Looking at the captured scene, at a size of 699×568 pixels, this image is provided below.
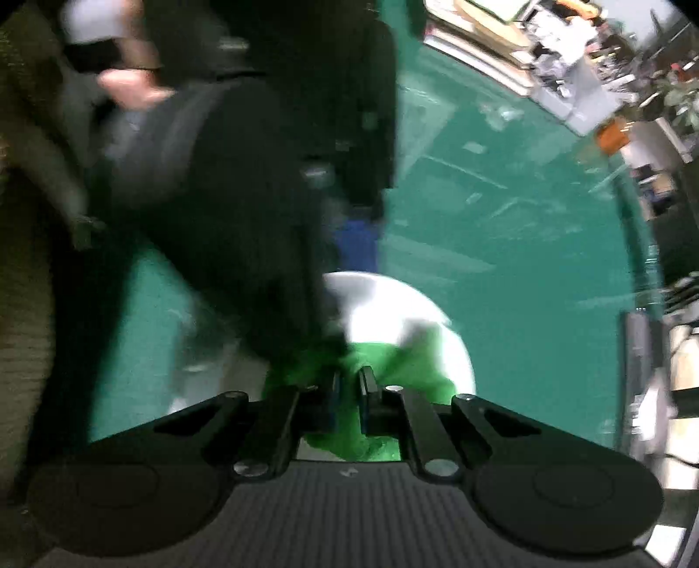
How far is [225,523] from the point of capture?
3.9 cm

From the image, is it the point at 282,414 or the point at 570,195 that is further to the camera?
the point at 570,195

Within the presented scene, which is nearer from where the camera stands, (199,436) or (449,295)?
(199,436)

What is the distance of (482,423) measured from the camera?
7.0 centimetres

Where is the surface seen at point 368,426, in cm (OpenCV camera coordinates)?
(0.7, 4.0, 9.4)

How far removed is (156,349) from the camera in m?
0.204

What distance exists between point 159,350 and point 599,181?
2.071 ft

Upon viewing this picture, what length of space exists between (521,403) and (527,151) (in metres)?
0.314

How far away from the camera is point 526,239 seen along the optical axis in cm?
30.7

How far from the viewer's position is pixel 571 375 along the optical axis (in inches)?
11.10

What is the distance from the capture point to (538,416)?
261 millimetres

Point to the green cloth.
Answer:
(411,372)

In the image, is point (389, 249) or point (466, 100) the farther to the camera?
point (466, 100)

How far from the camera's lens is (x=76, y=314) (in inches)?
7.52

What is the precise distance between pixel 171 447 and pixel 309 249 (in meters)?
0.077

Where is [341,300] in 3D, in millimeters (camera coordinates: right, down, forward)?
(-1, 3, 151)

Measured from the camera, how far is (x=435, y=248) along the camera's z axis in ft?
0.903

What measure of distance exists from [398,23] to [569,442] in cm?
55.5
